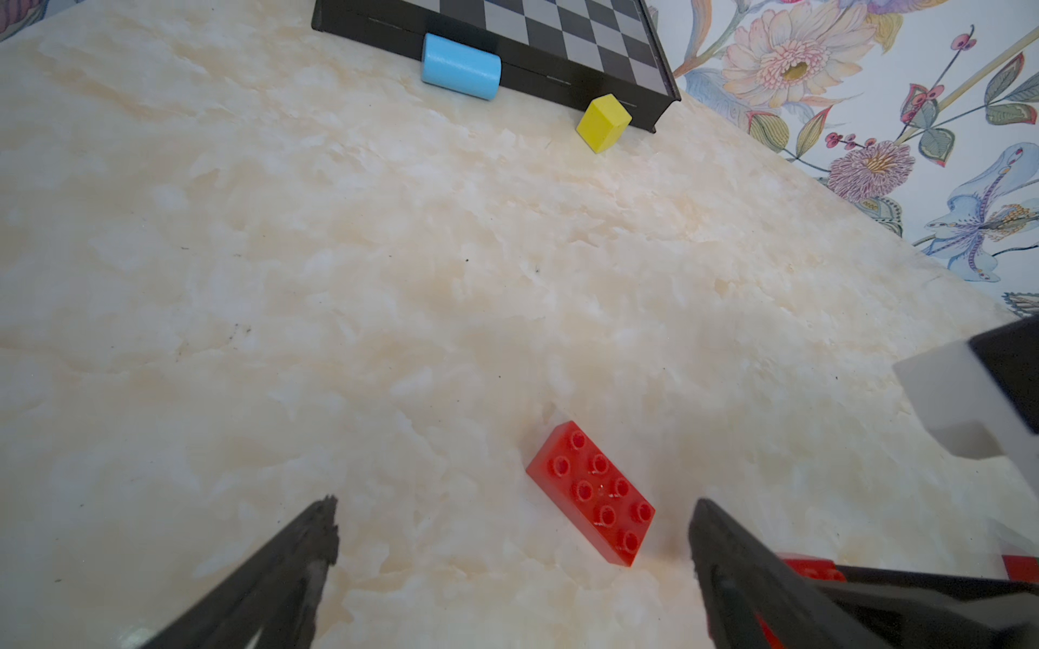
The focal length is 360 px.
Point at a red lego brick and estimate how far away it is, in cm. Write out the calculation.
Location: (590, 490)
Endpoints: (569, 518), (619, 471)
Apparent span = √((619 − 569)² + (518 − 471)²) = 69 px
Actual span ≈ 3.4 cm
Depth = focal length × actual span / apparent span = 360 × 3.4 / 69 = 17.7 cm
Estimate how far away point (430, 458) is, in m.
0.182
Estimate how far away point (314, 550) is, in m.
0.086
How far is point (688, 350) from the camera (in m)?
0.274
